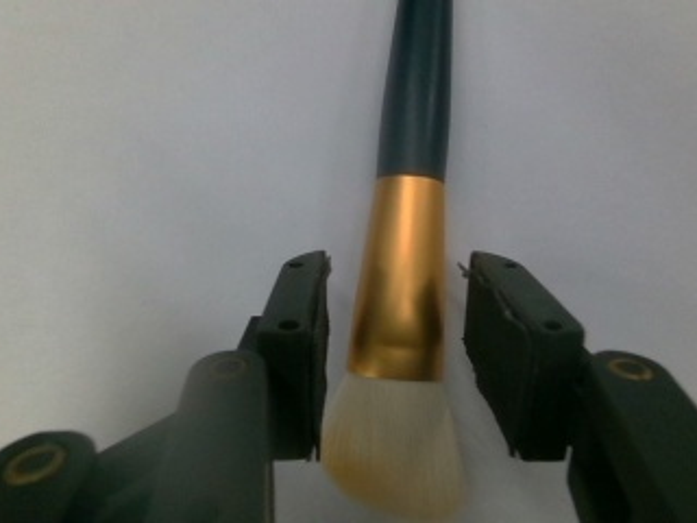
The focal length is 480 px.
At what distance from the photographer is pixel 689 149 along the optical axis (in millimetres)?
117

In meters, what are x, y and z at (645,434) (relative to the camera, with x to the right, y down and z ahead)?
(0.034, 0.020, 0.054)

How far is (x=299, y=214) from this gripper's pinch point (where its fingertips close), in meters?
0.033

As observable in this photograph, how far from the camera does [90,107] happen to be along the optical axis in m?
0.134

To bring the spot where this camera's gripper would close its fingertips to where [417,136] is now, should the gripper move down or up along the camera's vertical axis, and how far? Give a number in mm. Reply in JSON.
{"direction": "up", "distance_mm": 35}

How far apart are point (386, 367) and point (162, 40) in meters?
0.108

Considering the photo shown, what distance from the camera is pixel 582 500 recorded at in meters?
0.068

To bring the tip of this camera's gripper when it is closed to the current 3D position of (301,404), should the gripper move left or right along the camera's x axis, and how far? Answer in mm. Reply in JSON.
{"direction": "left", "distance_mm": 18}

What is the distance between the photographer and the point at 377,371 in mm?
106

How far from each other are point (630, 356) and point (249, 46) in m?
0.117

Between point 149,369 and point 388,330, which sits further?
point 149,369

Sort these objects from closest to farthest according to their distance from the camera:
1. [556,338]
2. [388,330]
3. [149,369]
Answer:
[556,338], [388,330], [149,369]

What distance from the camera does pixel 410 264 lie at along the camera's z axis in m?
0.107

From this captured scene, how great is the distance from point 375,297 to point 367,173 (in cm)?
3.5

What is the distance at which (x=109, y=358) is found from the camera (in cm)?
13.0

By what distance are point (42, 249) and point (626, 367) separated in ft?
0.470

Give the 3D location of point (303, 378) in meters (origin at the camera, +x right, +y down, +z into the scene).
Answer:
(-0.007, 0.018, 0.072)

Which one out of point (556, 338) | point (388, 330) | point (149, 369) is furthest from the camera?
point (149, 369)

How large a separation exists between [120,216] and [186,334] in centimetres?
3.7

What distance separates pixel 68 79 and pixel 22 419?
0.096 metres

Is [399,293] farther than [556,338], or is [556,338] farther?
[399,293]

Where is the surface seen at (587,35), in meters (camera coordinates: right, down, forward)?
(0.062, -0.059, 0.121)

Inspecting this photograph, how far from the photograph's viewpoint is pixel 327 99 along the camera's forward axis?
127 mm

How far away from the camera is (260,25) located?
130mm

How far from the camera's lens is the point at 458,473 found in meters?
0.090

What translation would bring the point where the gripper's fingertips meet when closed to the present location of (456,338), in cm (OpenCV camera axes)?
(1.5, 1.2, 0.2)
